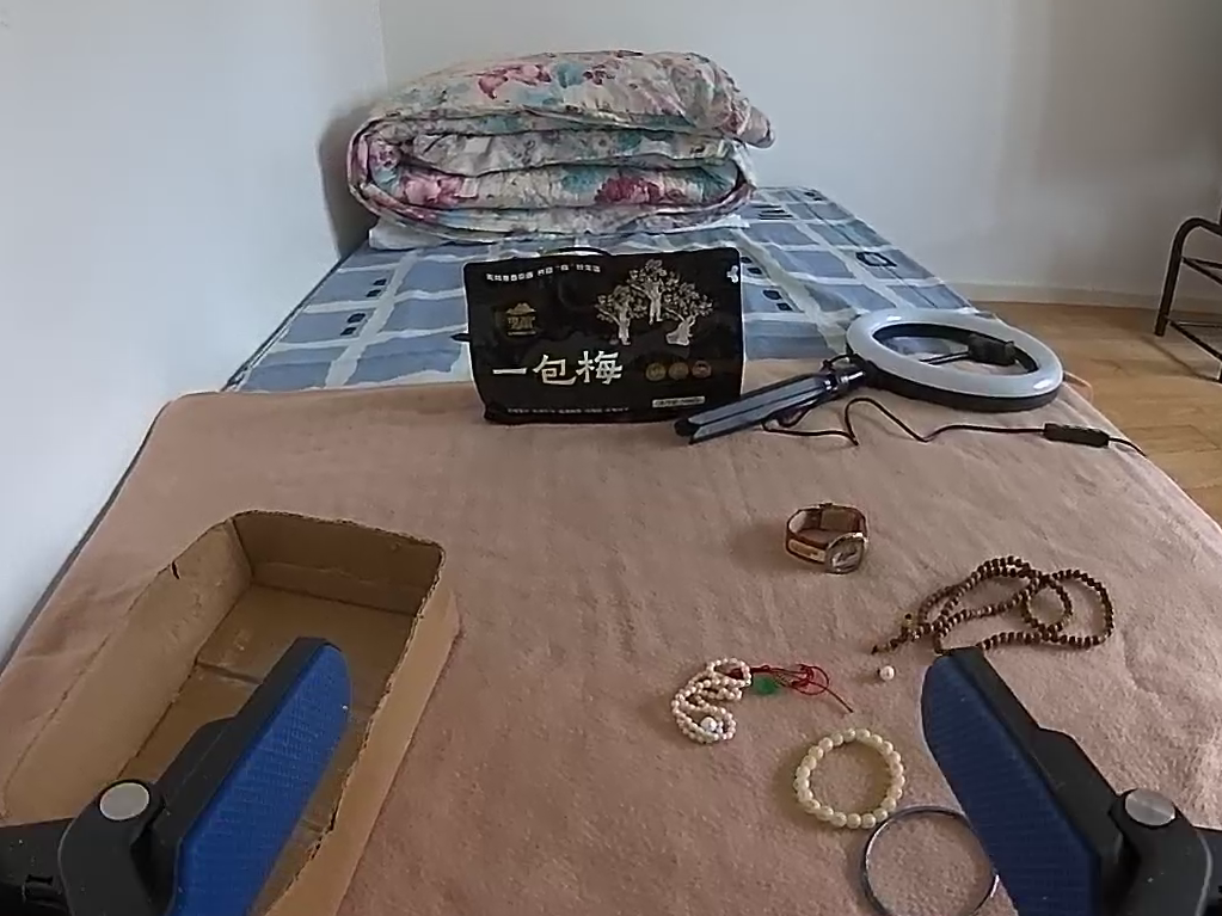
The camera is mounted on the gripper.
Cutting the print down the middle and keeping only the left piece, would you still have most of the wristwatch? Answer: no
Suppose a toy car drives from the wristwatch straight to the photo's right side. Does it have to cross the middle of the photo? Answer: no
